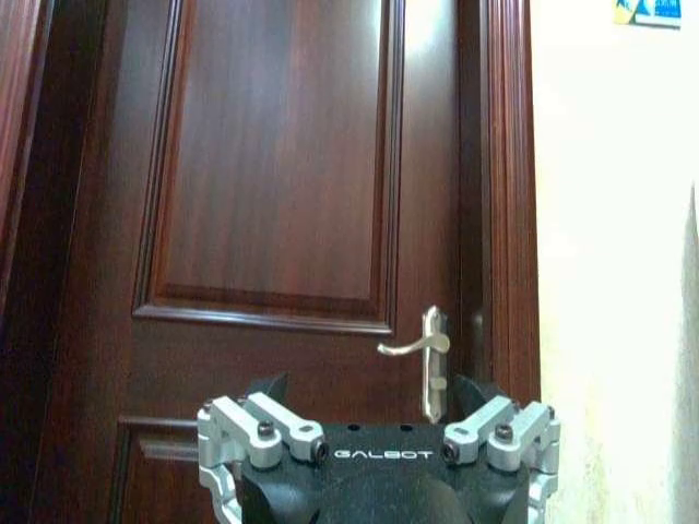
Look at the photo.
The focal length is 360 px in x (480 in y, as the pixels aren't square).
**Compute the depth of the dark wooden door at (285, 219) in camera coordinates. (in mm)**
Approximately 629 mm.

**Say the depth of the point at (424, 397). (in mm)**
Approximately 594 mm.

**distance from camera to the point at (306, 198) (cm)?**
Approximately 63.7 cm.

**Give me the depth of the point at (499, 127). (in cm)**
Approximately 56.0 cm.

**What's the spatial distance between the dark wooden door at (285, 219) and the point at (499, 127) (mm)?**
Approximately 372 mm.

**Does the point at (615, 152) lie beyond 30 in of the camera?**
No.

